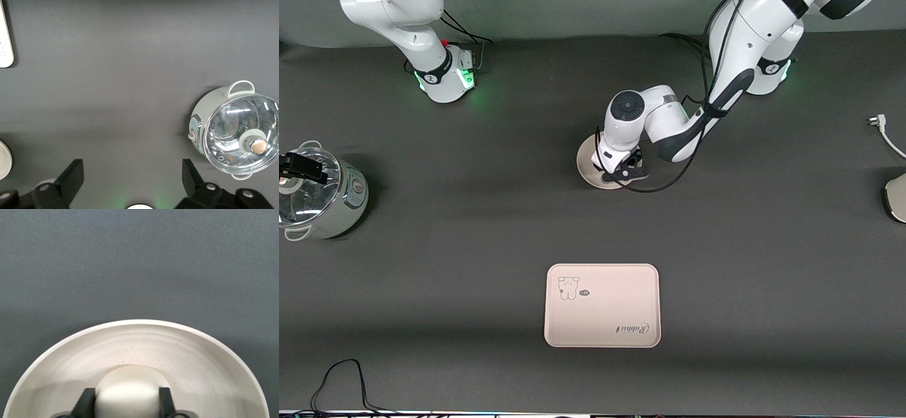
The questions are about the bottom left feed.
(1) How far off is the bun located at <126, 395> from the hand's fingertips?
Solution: 24mm
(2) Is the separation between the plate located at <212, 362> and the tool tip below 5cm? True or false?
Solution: false
